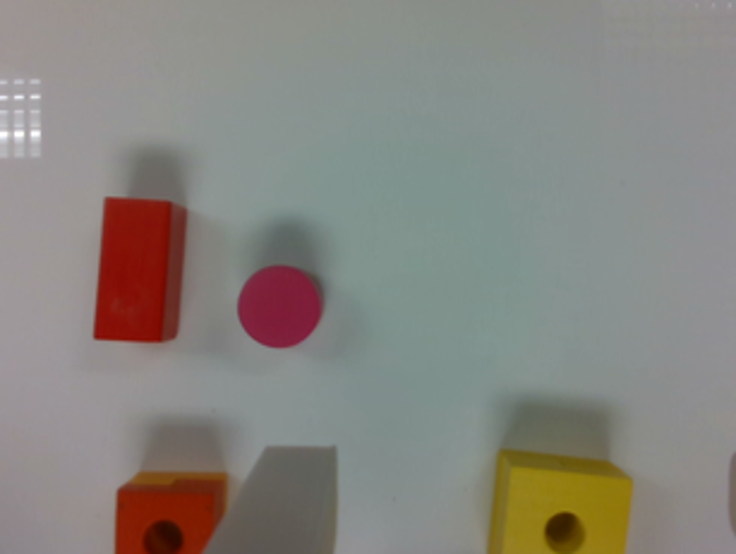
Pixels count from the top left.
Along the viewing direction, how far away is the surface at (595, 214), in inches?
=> About 12.9 in from the camera.
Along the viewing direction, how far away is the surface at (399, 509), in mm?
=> I'd say 325 mm.
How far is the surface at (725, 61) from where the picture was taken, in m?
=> The camera is 0.327 m from the surface at (725, 61).
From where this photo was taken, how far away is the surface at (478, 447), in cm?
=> The depth is 32.4 cm.
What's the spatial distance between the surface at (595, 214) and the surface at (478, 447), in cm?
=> ~11.5 cm
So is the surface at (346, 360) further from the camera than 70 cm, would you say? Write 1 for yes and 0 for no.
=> 0
